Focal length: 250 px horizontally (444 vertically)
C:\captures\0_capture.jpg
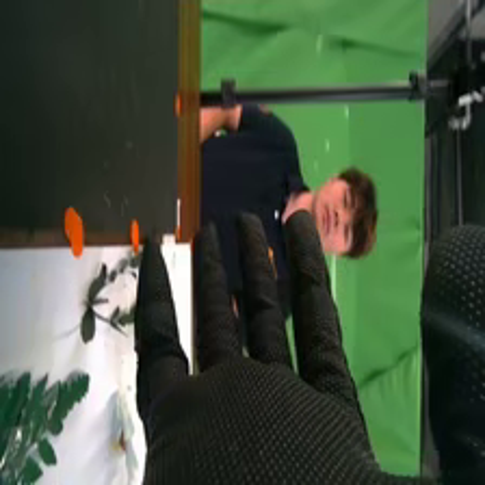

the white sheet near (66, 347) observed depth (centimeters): 17.1
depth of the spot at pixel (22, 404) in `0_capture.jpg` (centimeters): 14.1
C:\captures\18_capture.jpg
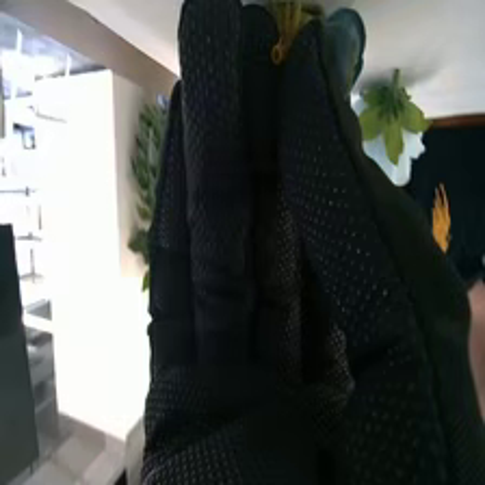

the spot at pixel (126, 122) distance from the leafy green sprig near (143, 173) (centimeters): 32.2
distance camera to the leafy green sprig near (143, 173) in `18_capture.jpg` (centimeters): 250.2
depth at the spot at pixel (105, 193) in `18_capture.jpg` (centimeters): 236.8
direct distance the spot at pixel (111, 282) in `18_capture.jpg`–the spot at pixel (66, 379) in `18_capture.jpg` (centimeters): 89.7
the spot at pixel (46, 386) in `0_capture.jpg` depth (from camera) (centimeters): 15.6
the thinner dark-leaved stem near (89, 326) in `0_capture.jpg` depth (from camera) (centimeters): 19.4
